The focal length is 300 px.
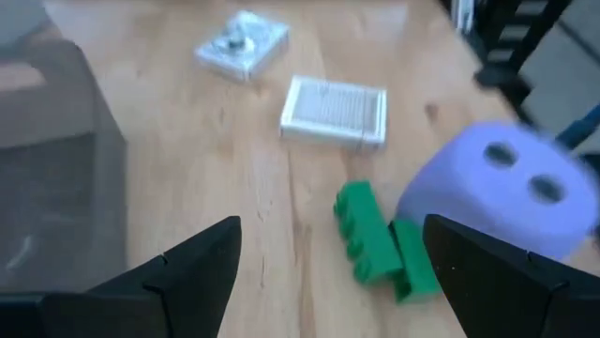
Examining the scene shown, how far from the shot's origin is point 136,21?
37.3 centimetres

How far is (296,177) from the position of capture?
251mm

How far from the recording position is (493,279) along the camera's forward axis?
2.84 inches

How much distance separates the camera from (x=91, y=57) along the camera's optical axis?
1.083 feet

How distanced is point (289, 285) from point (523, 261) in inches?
6.12

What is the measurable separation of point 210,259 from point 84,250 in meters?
0.18

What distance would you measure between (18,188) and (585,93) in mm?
2221

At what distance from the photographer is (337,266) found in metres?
0.21

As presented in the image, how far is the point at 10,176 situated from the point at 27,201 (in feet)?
0.10

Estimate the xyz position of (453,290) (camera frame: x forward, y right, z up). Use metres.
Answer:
(0.089, 0.044, -0.035)

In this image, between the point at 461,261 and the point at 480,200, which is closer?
the point at 461,261

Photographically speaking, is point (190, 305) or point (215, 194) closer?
point (190, 305)

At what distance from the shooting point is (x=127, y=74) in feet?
1.04

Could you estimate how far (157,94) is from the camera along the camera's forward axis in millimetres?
301

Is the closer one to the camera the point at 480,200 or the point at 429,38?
the point at 480,200

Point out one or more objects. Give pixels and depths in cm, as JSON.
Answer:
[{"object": "purple die", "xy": [502, 188], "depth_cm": 15.4}, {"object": "green block", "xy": [376, 245], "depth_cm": 18.8}]

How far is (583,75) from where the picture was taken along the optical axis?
1675 millimetres

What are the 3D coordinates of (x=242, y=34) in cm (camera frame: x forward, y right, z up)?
(33.3, -6.6, 15.2)
